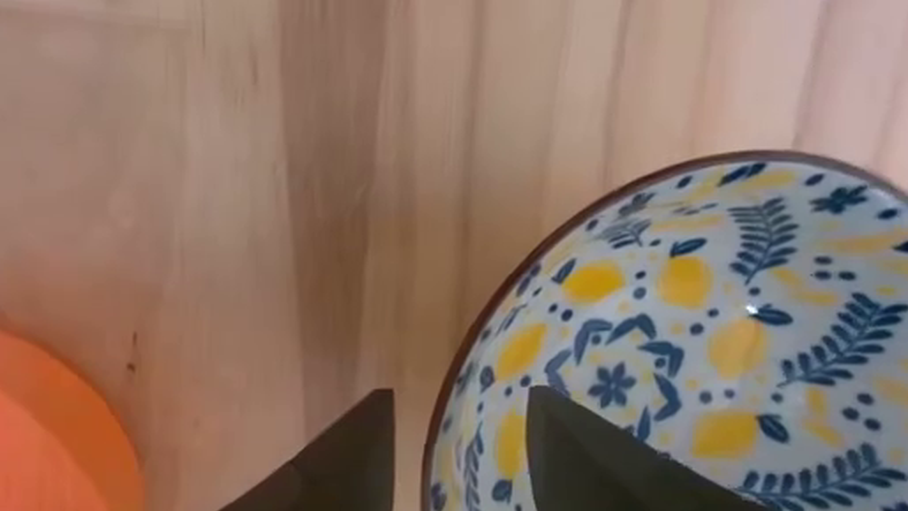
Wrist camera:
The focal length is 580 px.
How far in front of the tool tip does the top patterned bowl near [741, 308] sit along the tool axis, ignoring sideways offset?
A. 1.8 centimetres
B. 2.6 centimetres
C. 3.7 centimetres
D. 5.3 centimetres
C

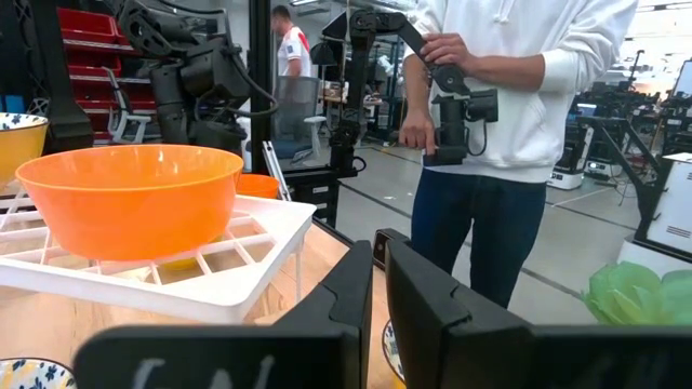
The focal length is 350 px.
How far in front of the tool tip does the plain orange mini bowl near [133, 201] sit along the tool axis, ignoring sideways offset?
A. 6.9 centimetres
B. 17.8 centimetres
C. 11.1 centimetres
A

